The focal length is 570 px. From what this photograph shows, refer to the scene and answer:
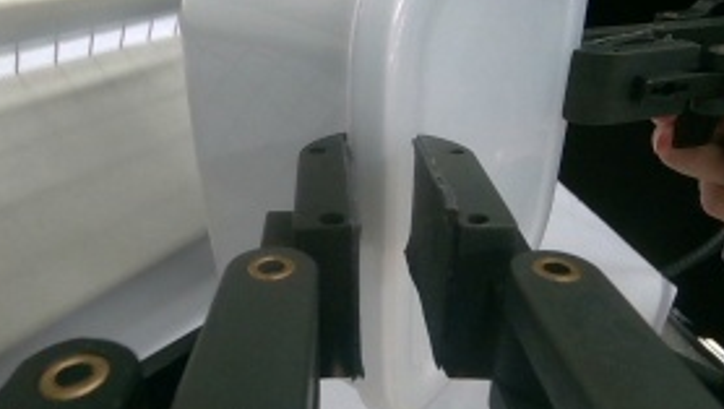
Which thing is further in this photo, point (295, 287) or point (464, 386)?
point (464, 386)

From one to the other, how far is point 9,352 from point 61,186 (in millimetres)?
96

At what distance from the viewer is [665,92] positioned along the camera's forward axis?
0.18m

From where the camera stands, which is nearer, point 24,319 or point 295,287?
point 295,287

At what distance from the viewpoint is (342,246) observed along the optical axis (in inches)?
3.19

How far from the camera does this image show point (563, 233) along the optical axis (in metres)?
0.54

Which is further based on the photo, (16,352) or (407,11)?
(16,352)

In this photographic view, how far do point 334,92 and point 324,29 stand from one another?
14 mm

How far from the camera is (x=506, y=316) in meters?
0.08

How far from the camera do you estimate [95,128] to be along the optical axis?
34.7cm

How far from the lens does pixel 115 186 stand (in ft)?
1.08

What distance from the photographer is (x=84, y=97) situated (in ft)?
1.17

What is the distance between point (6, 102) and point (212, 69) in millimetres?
246

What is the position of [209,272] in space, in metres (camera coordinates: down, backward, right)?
(0.041, -0.342, -0.093)

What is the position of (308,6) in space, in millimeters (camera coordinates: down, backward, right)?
(-45, -127, -12)

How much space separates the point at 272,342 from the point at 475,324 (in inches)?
1.41

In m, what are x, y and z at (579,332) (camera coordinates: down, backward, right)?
(0.014, -0.064, 0.024)

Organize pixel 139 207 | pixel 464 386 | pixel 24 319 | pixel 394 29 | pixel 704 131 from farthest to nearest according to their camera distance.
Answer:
pixel 464 386 → pixel 139 207 → pixel 24 319 → pixel 704 131 → pixel 394 29

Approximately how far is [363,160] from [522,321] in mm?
54

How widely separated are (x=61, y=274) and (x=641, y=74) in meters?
0.28

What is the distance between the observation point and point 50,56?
0.37 meters

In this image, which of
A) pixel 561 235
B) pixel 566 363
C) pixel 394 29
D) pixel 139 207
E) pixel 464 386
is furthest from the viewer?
pixel 561 235

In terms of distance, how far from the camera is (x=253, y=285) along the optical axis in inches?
2.76
